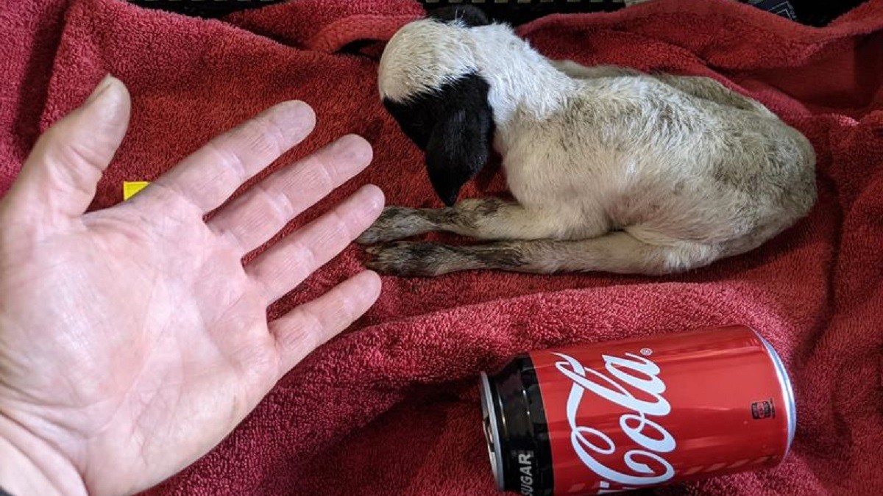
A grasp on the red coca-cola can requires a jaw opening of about 57 millimeters.
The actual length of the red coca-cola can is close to 120 millimeters.
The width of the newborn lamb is 96 millimeters.
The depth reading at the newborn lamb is 638 millimeters.
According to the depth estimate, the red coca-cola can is 528 millimeters from the camera.
